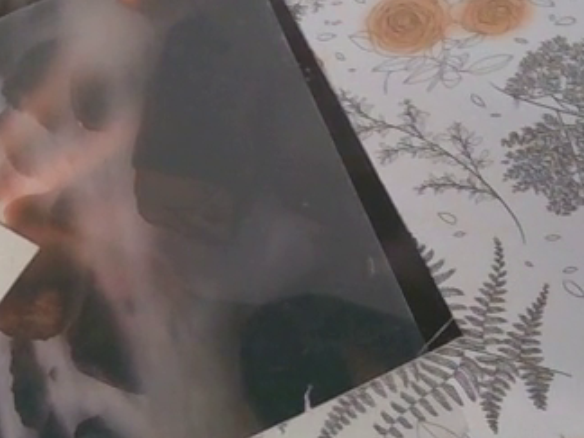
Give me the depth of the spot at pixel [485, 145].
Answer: Its depth is about 33.0 centimeters.
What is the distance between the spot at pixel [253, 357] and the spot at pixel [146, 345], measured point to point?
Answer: About 4.8 centimeters.
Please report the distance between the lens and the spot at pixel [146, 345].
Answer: Somewhere near 32.8 centimeters.
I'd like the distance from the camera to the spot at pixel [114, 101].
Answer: The spot at pixel [114, 101] sits about 39.7 centimeters away.
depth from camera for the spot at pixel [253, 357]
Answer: About 31.2 centimeters.
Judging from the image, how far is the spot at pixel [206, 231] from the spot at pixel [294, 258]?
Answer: The distance is about 4.4 centimeters.
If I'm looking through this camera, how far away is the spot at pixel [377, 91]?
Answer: Looks like 36.0 centimeters.
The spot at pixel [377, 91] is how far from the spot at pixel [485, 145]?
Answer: ~5.9 centimeters
